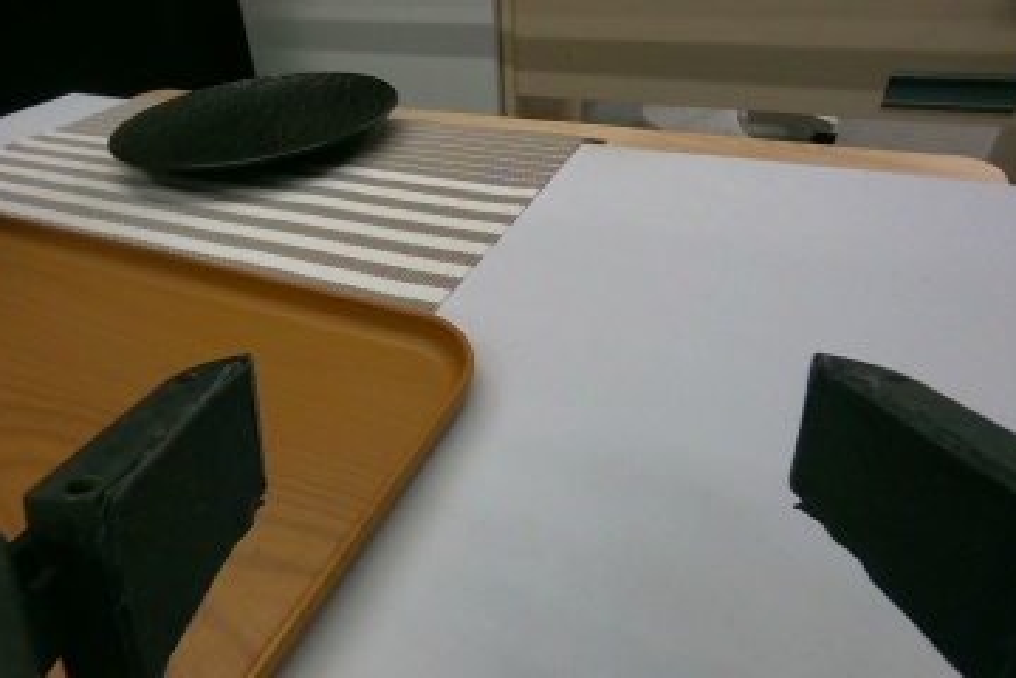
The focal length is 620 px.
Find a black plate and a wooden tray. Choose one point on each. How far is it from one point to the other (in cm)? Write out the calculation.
Black plate: at (246, 122), depth: about 47.8 cm
Wooden tray: at (26, 346), depth: about 26.7 cm
Gap in the image plane: about 17.3 cm
Depth gap = 47.8 - 26.7 = 21.1 cm
Straight-line distance = sqrt(gap in the image plane^2 + depth gap^2) = sqrt(17.3^2 + 21.1^2) = 27.3 cm
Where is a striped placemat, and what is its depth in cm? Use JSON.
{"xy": [376, 224], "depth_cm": 34.1}
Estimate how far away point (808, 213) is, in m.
0.319
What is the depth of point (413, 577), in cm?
17.1
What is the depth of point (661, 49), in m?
1.309
